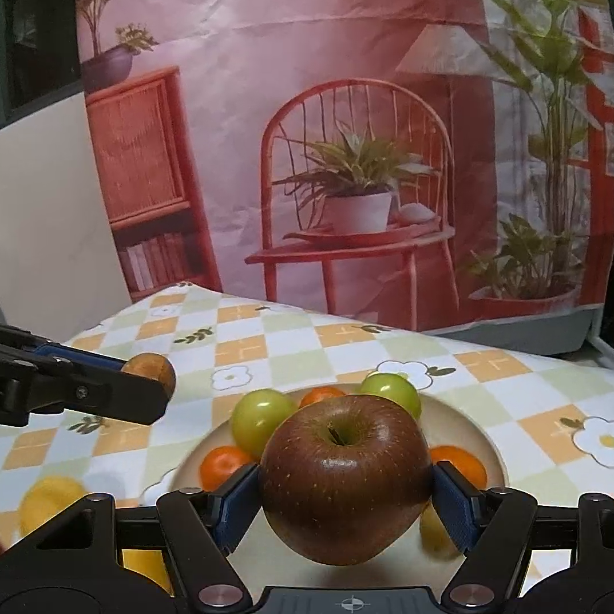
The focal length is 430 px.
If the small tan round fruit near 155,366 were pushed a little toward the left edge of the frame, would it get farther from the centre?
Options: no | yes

yes

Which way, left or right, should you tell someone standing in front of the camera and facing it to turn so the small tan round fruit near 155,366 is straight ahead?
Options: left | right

right

